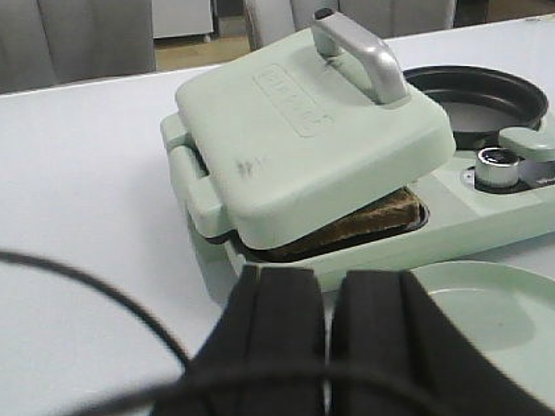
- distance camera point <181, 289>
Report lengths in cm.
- 51.4 centimetres
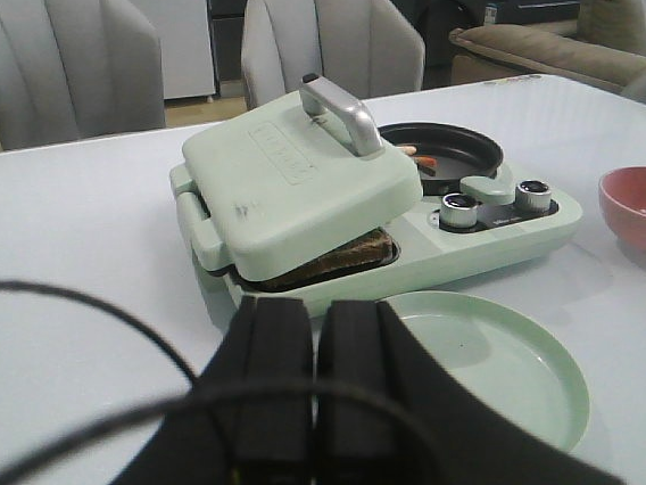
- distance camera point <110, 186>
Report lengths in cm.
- 72.8 centimetres
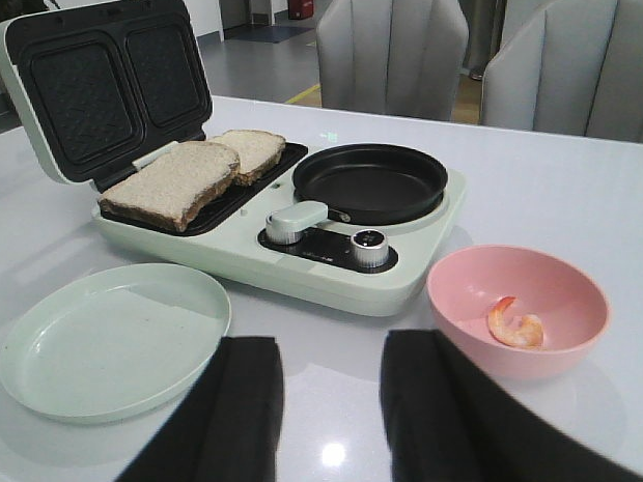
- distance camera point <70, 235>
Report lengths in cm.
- 60.8 centimetres
